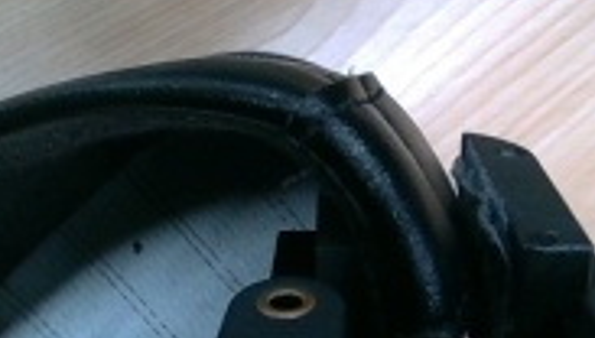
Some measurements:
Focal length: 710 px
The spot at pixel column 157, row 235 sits 182 millimetres from the camera.
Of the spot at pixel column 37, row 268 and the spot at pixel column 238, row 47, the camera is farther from the spot at pixel column 238, row 47.
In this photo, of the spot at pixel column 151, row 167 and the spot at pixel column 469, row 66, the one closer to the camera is the spot at pixel column 151, row 167.
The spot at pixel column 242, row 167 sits 184 millimetres from the camera.
